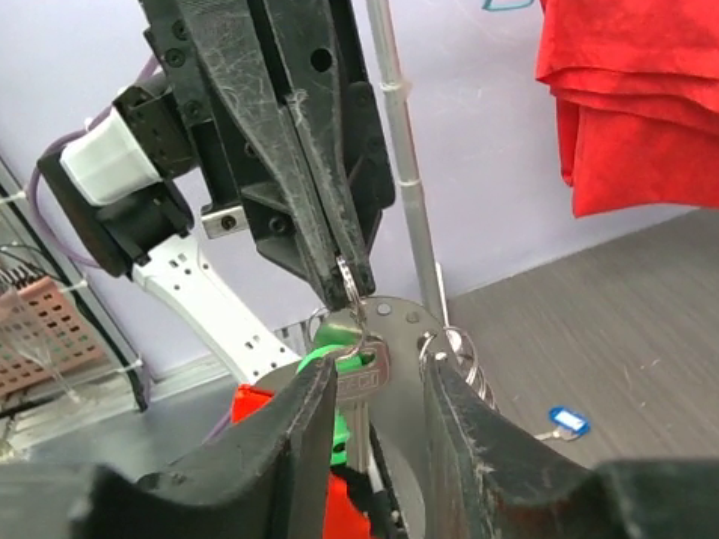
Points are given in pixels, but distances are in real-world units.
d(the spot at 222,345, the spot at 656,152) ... 497 millimetres
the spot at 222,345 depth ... 545 millimetres
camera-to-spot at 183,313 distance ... 551 millimetres
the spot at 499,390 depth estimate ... 686 millimetres
